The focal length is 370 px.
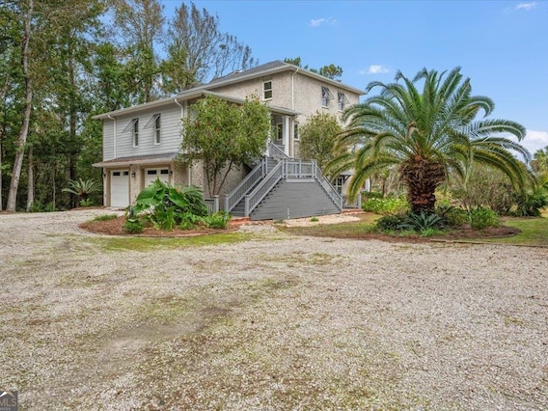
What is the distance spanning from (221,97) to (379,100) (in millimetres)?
7511

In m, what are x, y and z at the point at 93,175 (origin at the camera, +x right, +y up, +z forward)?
(-13.44, 2.26, 27.17)

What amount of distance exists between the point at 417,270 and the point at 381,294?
184 centimetres

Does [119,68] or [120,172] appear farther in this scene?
[119,68]

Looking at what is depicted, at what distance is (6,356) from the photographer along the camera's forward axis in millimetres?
3014

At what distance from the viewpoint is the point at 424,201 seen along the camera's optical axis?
1179 centimetres

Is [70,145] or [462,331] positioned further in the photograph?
[70,145]

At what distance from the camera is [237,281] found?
5.57m

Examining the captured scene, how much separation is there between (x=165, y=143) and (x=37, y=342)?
53.0ft

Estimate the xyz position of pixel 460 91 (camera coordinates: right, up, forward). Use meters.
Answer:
(5.49, 3.37, 11.01)

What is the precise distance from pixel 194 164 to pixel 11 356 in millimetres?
14274

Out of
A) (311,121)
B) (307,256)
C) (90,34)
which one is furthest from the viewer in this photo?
(90,34)

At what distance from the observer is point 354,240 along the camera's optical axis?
10.3 m

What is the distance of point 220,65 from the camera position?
3203 cm

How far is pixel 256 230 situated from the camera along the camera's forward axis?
12.9 metres

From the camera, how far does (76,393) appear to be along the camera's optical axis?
98.6 inches

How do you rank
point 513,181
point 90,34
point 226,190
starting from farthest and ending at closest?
point 90,34 → point 226,190 → point 513,181

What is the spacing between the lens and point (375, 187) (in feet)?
102

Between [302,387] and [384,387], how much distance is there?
580 millimetres

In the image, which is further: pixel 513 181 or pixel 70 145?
pixel 70 145

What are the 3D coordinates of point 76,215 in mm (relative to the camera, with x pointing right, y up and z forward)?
(-8911, -457, 16501)

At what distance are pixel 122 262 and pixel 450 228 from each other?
970cm

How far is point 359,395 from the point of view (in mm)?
2531
